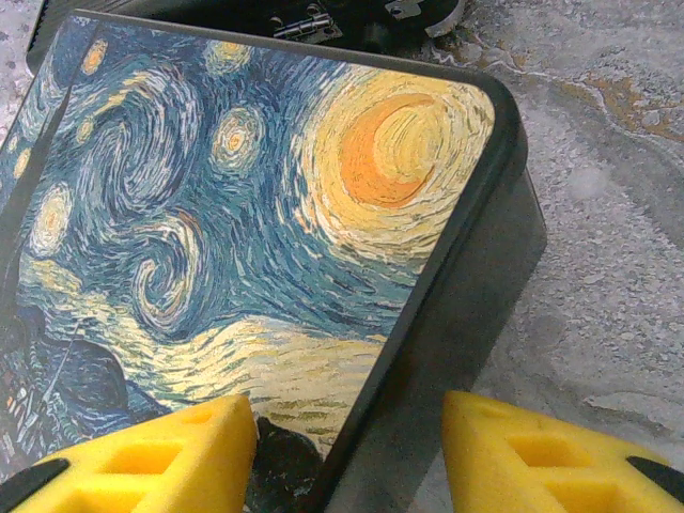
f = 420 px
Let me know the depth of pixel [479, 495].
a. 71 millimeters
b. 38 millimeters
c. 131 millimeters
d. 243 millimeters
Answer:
a.
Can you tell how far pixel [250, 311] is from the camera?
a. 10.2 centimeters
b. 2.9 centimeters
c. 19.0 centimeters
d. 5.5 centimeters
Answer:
a.
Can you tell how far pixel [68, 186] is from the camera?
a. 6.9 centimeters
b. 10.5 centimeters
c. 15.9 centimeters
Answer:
c.
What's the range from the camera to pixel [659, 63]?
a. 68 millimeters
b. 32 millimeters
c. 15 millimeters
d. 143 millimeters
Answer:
d.
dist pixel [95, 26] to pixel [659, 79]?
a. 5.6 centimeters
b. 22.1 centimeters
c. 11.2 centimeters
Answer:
b.
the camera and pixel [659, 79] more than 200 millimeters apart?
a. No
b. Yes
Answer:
a.
